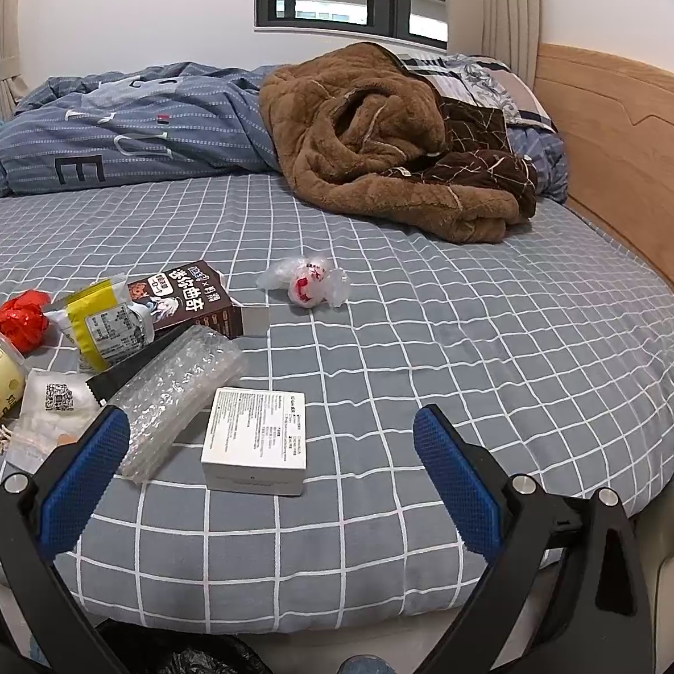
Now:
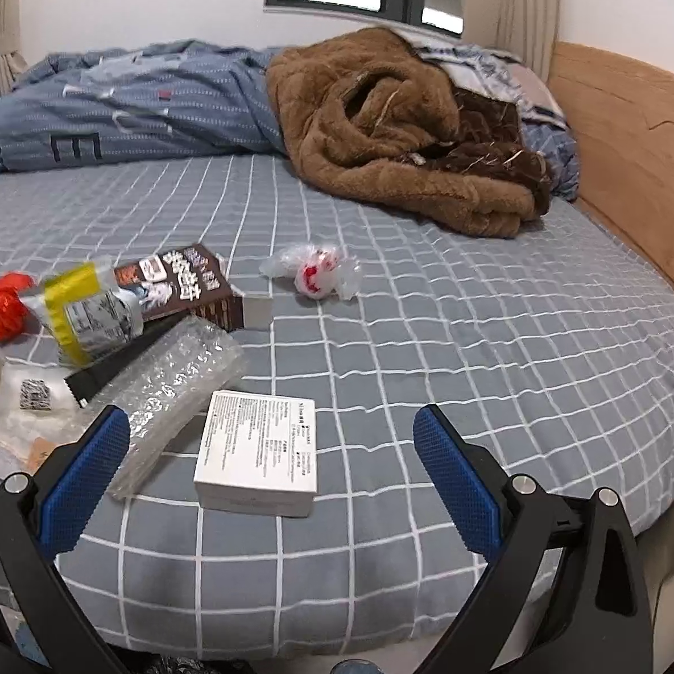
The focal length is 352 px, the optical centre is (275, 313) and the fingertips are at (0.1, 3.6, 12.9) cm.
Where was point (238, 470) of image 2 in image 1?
[238, 451]
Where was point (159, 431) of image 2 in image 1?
[171, 423]
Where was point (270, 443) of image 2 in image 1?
[266, 430]
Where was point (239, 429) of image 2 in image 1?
[239, 418]
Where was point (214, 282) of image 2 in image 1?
[215, 295]
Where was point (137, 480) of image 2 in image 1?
[152, 466]
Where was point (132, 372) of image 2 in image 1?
[146, 373]
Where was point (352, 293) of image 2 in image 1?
[342, 301]
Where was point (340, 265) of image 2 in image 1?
[329, 276]
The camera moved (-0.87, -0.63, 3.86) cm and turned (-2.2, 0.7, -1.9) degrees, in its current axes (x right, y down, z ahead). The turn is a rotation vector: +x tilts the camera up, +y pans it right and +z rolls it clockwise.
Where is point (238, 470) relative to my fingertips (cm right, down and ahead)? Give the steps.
In image 1: (238, 451)
Lens distortion: small
With the camera's turn undone = (238, 451) rotated by (2.2, -0.7, 1.9) degrees = (230, 434)
Disparity in y = 434 − 470 = -36 px
Pixels from centre = 434 − 313 = 121 px
Depth = (focal length × move down − pixels from centre × move ahead) / disparity = (352 × (-0.63) − 121 × 3.86) / (-36) = (-221.76 − 467.06) / (-36) = -688.82 / (-36) = 19.1 cm
Right of the camera ≈ -2.2 cm
Down from the camera ≈ 9.2 cm
From the fingertips = (right, down, depth) − fingertips = (-2.2, 9.2, 19.1) − (0.1, 3.6, 12.9) = (-2.3, 5.6, 6.2) cm
Would the fingertips close on that exact spot? no
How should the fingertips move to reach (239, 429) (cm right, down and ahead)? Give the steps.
In image 1: (239, 418)
Lens distortion: small
With the camera's turn undone = (239, 418) rotated by (2.2, -0.7, 1.9) degrees = (232, 402)
Disparity in y = 402 − 429 = -27 px
Pixels from centre = 402 − 313 = 89 px
Depth = (focal length × move down − pixels from centre × move ahead) / disparity = (352 × (-0.63) − 89 × 3.86) / (-27) = (-221.76 − 343.54) / (-27) = -565.3 / (-27) = 20.9 cm
Right of the camera ≈ -2.2 cm
Down from the camera ≈ 7.2 cm
From the fingertips = (right, down, depth) − fingertips = (-2.2, 7.2, 20.9) − (0.1, 3.6, 12.9) = (-2.3, 3.6, 8.0) cm
Would the fingertips close on that exact spot? no
